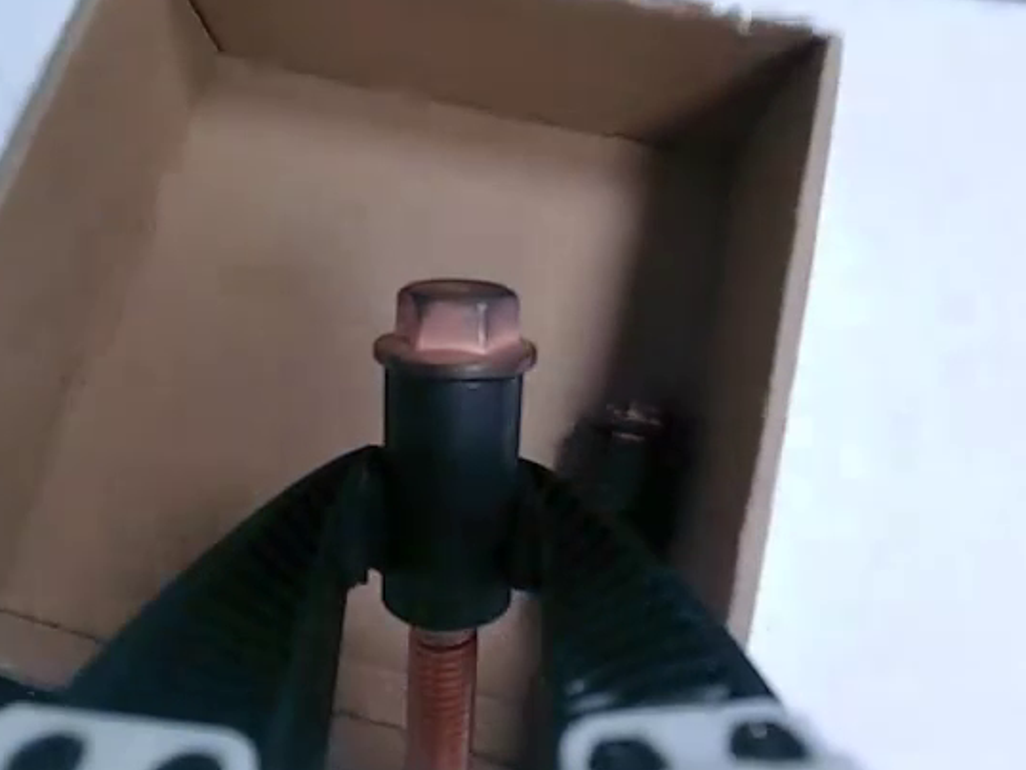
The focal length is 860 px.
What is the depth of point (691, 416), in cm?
20.7
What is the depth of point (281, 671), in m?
0.09
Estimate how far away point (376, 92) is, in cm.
24.8
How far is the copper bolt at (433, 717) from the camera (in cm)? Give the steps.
True span ~ 1.1 cm
Endpoints: (406, 716), (471, 719)
Span in the image = sqrt((471 - 406)**2 + (719 - 716)**2) = 65 px
Distance = focal length * true span / span in the image = 860 * 1.1 / 65 = 14.6 cm
